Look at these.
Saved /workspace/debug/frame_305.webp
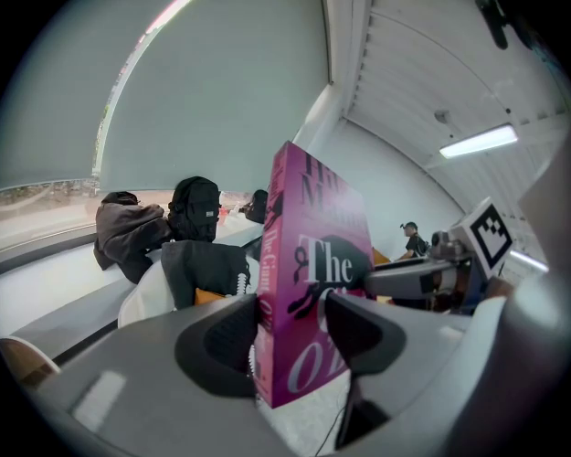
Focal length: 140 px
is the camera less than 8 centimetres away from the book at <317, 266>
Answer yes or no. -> No.
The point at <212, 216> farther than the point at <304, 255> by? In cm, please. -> 78.8 centimetres.
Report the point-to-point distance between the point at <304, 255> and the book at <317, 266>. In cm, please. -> 1.4 centimetres.
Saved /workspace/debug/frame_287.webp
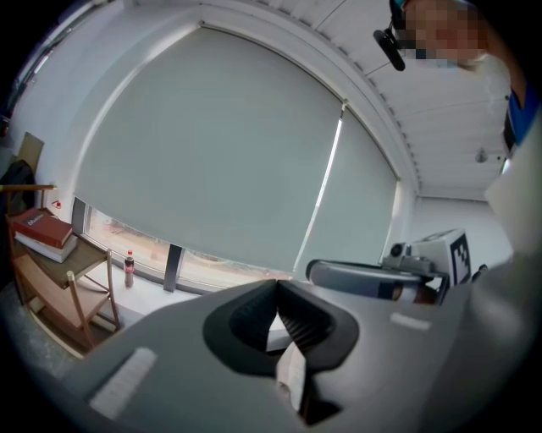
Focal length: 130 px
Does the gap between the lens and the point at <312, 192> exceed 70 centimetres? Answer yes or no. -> Yes.
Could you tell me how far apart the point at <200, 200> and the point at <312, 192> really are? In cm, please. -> 76.2 centimetres.
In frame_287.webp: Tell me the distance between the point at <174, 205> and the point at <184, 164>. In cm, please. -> 22.9 centimetres.
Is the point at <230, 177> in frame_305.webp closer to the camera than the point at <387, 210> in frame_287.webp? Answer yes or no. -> Yes.
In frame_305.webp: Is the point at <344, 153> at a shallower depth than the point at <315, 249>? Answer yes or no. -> No.
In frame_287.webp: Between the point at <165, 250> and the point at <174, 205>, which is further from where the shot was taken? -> The point at <165, 250>.
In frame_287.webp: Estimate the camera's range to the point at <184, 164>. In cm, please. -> 58.5 centimetres.
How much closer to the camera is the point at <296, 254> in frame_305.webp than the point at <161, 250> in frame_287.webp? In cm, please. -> 61.5 centimetres.
